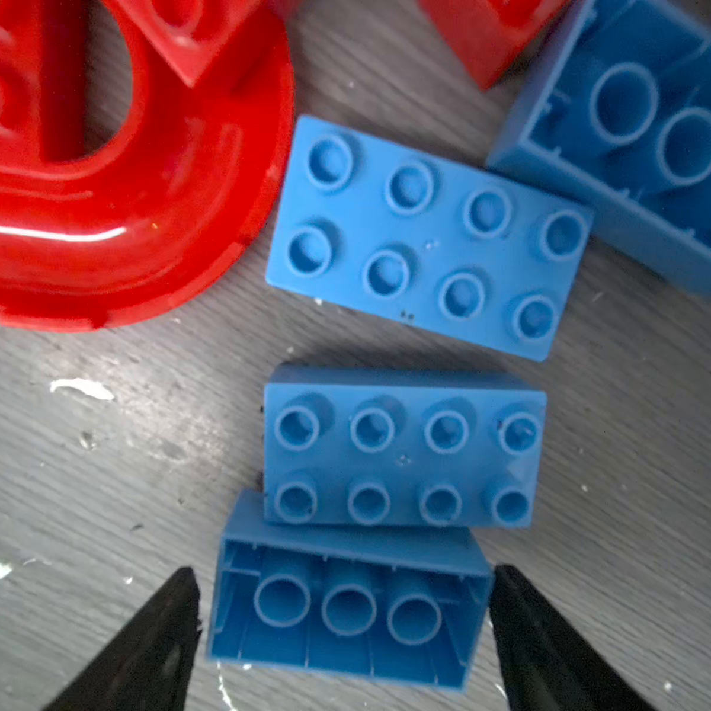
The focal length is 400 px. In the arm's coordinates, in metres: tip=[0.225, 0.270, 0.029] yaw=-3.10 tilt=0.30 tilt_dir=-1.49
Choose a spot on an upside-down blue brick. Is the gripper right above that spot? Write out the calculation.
Upside-down blue brick: pixel (349, 609)
Where the gripper would land: (347, 584)
Gap right in the picture ~ 0.001 m
Gap up in the picture ~ -0.007 m
Picture right, in the arm's axes = (cos(yaw), sin(yaw)) = (cos(-3.10), sin(-3.10)) = (-0.999, -0.042)
Picture up, in the arm's axes = (-sin(yaw), cos(yaw)) = (0.042, -0.999)
Move = gap right * picture right + gap up * picture up = 0.001 * (-0.999, -0.042) + (-0.007) * (0.042, -0.999) = (-0.001, 0.007) m
Goal = tip + move = (0.225, 0.270) + (-0.001, 0.007) = (0.224, 0.277) m
Length of the move = sqrt((-0.001)**2 + 0.007**2) = 0.007 m
Lined up (within 0.02 m)? 0.007 < 0.02, so yes
